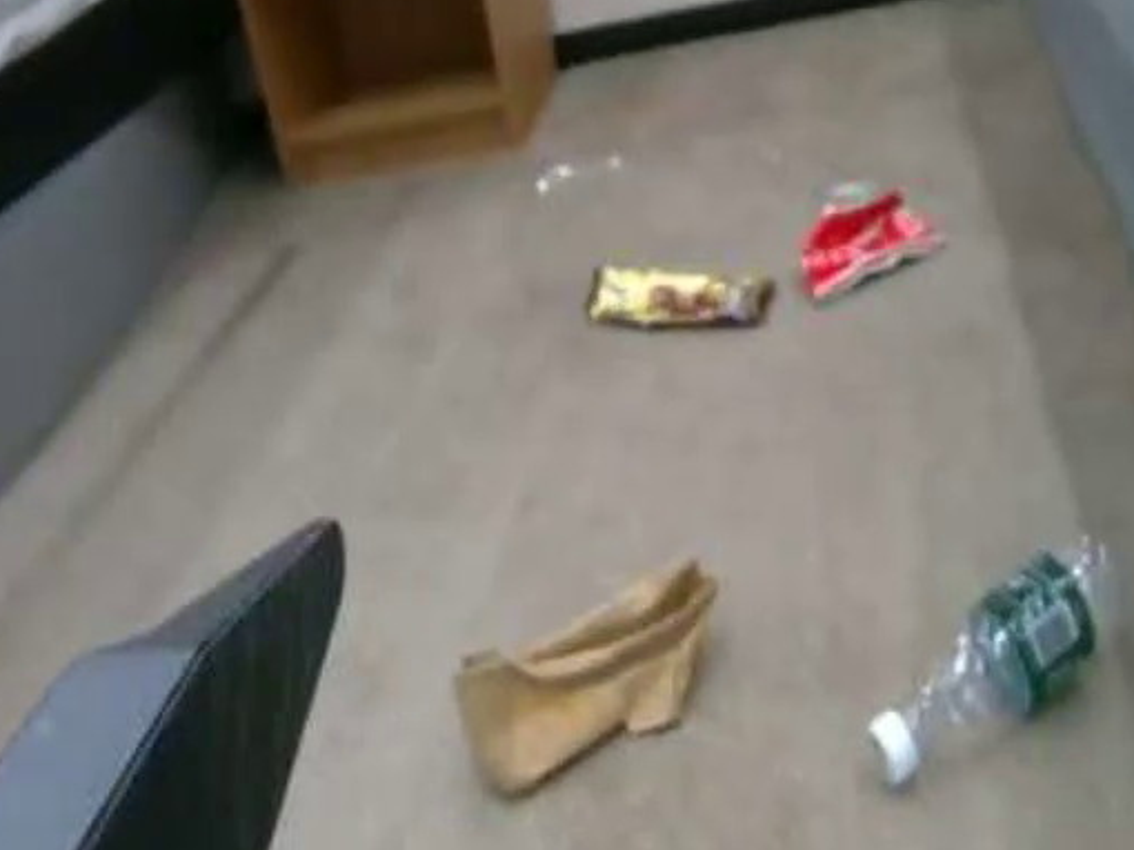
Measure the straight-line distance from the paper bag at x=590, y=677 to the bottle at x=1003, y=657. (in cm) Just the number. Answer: 27.2
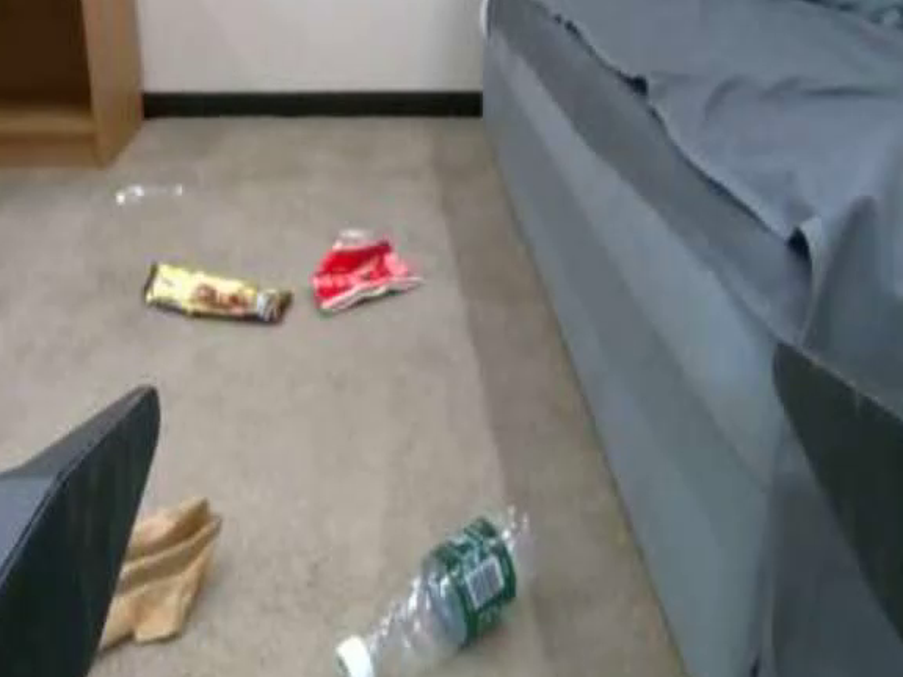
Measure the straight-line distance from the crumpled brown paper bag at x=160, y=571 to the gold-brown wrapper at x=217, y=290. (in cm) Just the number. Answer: 49.7
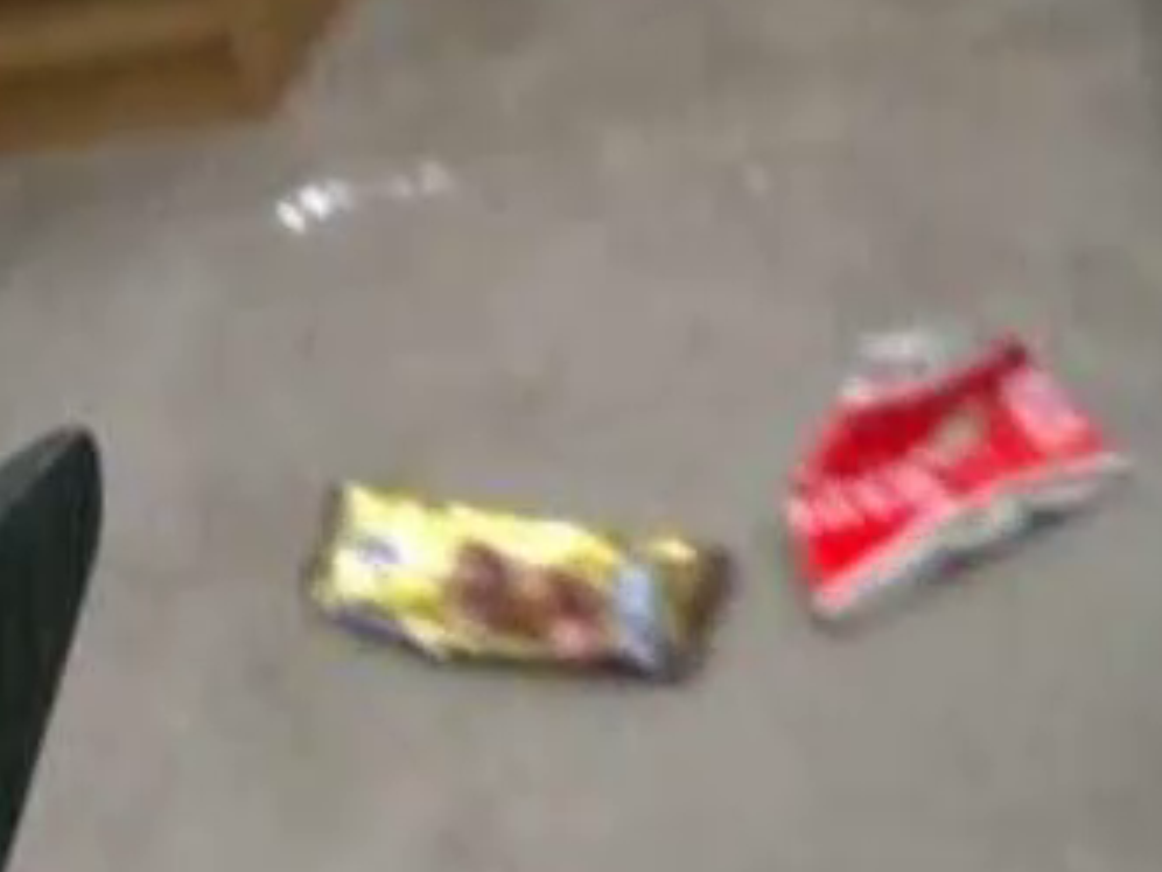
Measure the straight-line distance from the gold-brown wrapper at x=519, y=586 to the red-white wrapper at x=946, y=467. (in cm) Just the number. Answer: 20.4
